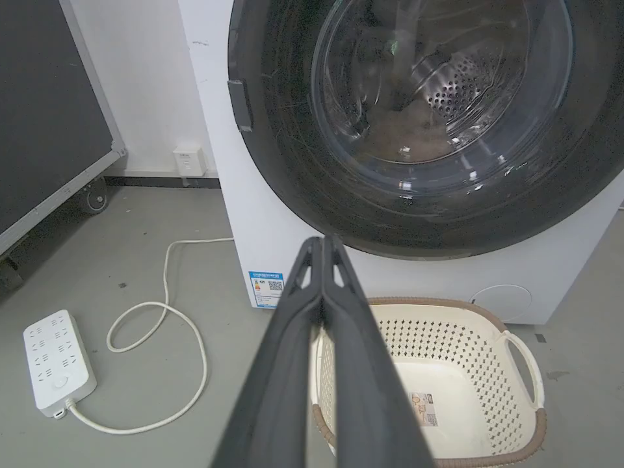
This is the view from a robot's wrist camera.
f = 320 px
1. Do you have the perforated steel drum in sight? (yes/no)
yes
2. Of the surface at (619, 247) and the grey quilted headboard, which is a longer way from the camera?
This photo doesn't show any grey quilted headboard.
